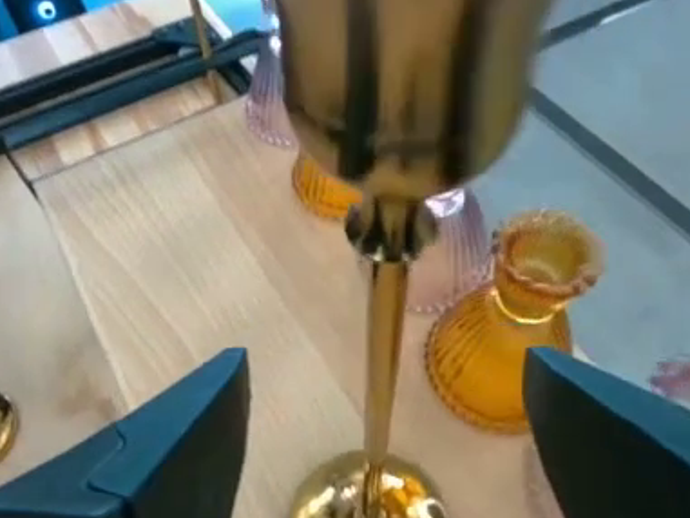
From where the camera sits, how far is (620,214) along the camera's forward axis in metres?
1.58

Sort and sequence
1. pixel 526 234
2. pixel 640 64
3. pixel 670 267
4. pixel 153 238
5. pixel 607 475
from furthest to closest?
pixel 640 64
pixel 670 267
pixel 153 238
pixel 526 234
pixel 607 475

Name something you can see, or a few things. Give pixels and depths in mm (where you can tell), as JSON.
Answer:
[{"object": "gold candlestick", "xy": [375, 335]}, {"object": "amber holder", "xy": [511, 326], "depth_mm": 233}]

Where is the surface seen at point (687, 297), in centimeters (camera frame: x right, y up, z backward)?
(83.7, -9.5, -142.5)

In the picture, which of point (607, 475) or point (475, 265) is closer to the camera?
point (607, 475)

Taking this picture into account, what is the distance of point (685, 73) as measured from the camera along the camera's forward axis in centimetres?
193.1

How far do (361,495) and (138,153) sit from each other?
0.25 m

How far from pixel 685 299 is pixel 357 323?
1.40 m

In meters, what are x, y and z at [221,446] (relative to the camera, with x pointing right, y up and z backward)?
(-0.018, -0.027, -0.085)

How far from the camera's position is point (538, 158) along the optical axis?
67.28 inches

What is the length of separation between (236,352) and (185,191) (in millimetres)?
259

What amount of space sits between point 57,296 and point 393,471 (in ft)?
1.16

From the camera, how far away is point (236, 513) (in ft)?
0.78

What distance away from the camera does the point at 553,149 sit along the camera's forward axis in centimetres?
173.3

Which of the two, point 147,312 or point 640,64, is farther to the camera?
point 640,64

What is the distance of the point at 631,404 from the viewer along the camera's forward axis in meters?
0.08

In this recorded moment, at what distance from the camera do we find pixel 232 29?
64.7 centimetres

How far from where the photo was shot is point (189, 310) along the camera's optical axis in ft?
0.97
